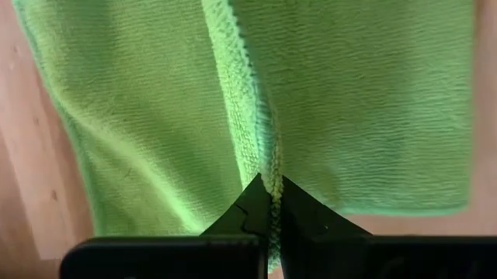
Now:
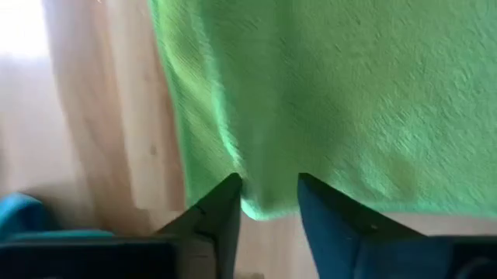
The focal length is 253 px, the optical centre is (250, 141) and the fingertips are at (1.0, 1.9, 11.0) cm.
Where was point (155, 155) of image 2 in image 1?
[57, 199]
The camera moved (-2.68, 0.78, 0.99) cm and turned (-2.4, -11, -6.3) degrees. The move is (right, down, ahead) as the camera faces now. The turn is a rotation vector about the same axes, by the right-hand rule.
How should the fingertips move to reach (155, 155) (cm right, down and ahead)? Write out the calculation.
Match in image 1: (57, 199)
Lens distortion: small, but the shift is too small to rely on once the turn is undone
Depth by eye ~ 15.4 cm
Right of the camera = (x - centre x) * depth / focal length = (155 - 250) * 15.4 / 253 = -5.8 cm
Down from the camera = (y - centre y) * depth / focal length = (155 - 141) * 15.4 / 253 = 0.9 cm
From the fingertips = (right, down, depth) - fingertips = (-5.8, 0.9, 15.4) - (1.0, 1.9, 11.0) = (-6.8, -1.0, 4.4) cm
Between the fingers? no
